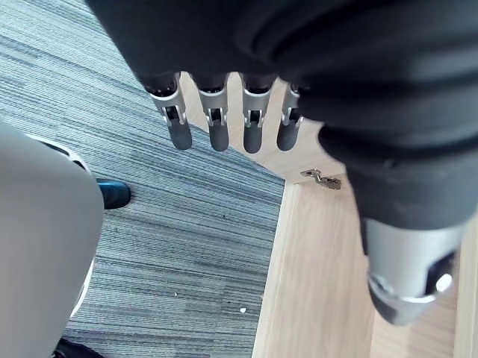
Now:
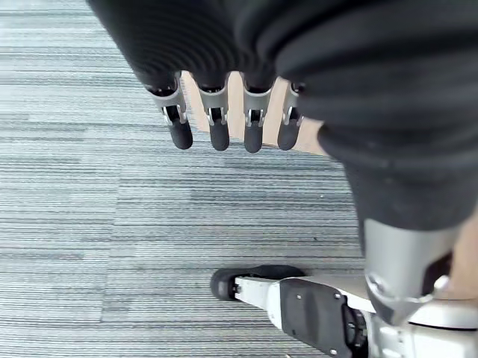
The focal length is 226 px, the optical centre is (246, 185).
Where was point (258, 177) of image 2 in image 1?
[195, 157]
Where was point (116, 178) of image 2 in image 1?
[60, 116]
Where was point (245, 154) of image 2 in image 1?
hidden
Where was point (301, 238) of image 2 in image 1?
[213, 213]
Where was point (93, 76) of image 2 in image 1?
[62, 5]
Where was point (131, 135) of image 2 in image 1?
[86, 79]
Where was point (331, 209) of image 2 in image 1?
[242, 198]
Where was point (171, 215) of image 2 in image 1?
[108, 166]
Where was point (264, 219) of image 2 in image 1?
[189, 192]
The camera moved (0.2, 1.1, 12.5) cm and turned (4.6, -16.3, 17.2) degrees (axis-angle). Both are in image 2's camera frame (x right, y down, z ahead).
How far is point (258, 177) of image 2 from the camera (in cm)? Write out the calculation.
Same point in image 1: (195, 157)
Lens distortion: small
Without the rotation = (195, 157) rotated by (-4.6, 16.3, -17.2) degrees = (256, 182)
Disparity in y = 182 − 177 = 5 px, too small to triangulate
Depth by eye ≈ 52.0 cm
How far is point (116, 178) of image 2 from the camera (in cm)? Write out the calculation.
Same point in image 1: (60, 116)
Lens distortion: small
Without the rotation = (60, 116) rotated by (-4.6, 16.3, -17.2) degrees = (143, 184)
Disparity in x = 143 − 116 = 27 px
Pixels from centre = 143 − 246 = -103 px
Depth = (focal length × move right − pixels from centre × move ahead) ÷ disparity = (226 × 0.2 − (-103) × 12.5) ÷ 27 = (45.2 − (-1287.5)) ÷ 27 = 1332.7 ÷ 27 = 49.4 cm
